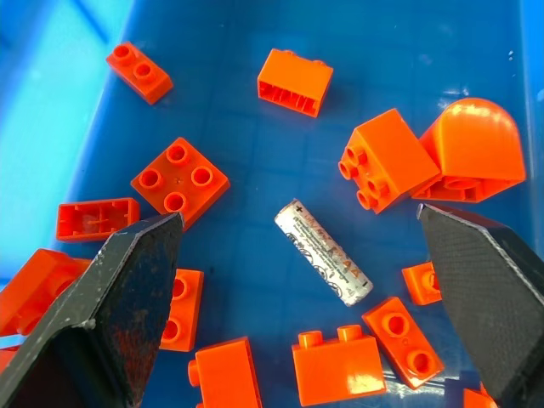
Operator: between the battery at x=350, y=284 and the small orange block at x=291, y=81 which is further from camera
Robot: the small orange block
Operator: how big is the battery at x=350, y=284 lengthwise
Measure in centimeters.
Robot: around 4.6 centimeters
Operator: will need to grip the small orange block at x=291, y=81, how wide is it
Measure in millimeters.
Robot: around 31 millimeters
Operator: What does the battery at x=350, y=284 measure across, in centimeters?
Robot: around 1.3 centimeters
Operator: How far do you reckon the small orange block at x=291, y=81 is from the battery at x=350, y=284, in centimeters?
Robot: around 9.2 centimeters
